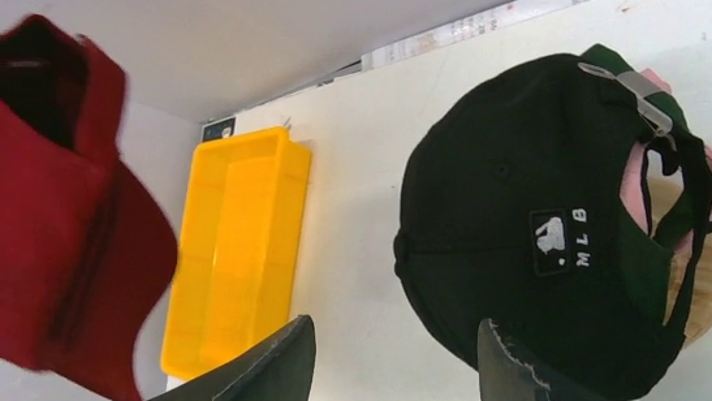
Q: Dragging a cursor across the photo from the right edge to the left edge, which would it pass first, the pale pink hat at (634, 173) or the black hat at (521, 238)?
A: The pale pink hat.
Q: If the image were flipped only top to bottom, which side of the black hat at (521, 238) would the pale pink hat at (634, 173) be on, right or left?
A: Right.
